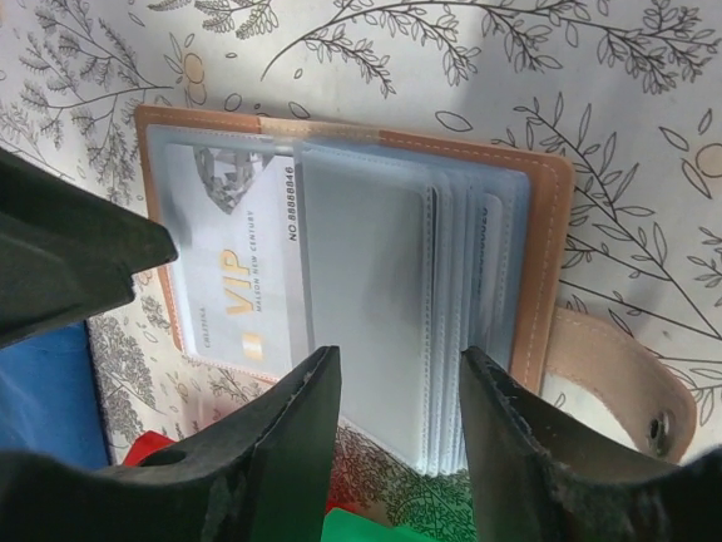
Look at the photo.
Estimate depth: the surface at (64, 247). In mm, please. 150 mm.
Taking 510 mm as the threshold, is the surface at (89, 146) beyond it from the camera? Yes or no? No.
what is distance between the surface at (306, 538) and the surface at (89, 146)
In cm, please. 22.6 cm.
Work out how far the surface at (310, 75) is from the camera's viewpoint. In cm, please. 17.1 cm.
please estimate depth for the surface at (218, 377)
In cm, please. 26.4 cm.
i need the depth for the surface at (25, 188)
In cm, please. 18.8 cm.
